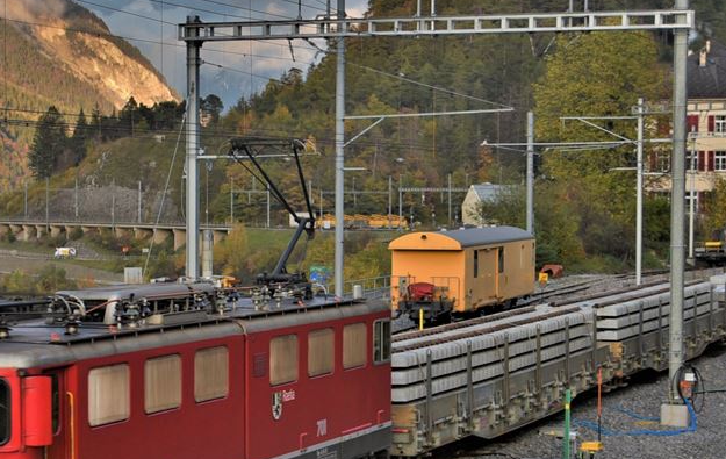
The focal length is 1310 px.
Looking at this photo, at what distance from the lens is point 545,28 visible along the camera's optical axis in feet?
83.7

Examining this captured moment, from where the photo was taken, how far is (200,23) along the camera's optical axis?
25.7 metres

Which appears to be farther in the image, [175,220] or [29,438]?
[175,220]

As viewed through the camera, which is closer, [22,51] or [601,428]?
[601,428]

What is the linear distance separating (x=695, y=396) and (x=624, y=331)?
2187mm

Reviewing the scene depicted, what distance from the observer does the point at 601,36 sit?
78.6 m

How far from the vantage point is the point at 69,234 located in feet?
205

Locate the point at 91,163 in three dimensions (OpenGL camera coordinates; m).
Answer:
(-14.27, 3.49, -68.41)

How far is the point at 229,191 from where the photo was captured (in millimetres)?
62813

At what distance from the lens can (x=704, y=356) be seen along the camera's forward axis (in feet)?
128

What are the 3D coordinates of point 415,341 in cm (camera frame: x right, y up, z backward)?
(103, -222, -2620)

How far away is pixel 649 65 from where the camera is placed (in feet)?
268

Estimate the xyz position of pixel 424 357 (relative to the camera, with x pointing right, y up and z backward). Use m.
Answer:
(1.02, -2.13, -21.96)

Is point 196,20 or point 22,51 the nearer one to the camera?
point 196,20

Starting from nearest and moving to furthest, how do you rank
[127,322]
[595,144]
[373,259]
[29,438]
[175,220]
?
[29,438], [127,322], [595,144], [373,259], [175,220]

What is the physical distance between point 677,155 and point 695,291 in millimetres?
10153

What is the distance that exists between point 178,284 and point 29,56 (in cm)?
5932

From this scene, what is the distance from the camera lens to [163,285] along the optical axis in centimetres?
1659

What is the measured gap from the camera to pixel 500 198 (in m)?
61.9

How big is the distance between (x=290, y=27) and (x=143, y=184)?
1681 inches

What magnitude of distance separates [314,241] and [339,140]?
87.1 feet

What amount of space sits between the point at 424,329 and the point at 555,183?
4607cm

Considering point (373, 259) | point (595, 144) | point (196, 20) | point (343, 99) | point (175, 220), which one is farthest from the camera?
point (175, 220)
